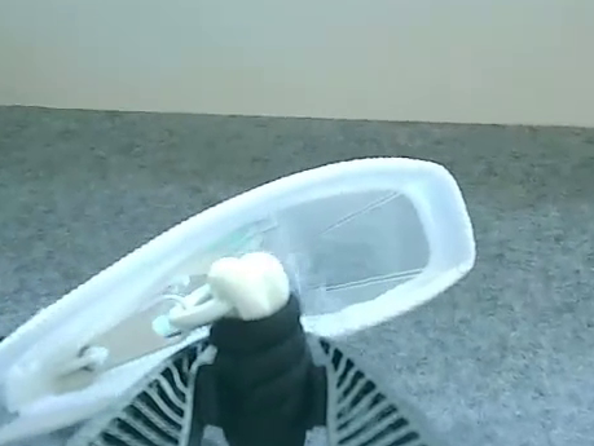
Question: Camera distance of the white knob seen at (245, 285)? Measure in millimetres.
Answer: 110 millimetres

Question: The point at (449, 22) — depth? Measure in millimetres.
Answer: 453 millimetres

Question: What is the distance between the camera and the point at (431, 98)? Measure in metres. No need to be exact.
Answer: 0.49 metres

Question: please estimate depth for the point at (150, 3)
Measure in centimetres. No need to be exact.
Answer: 47 centimetres

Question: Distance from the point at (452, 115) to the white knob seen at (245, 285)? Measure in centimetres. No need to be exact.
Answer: 43 centimetres

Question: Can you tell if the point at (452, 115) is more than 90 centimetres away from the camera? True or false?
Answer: False

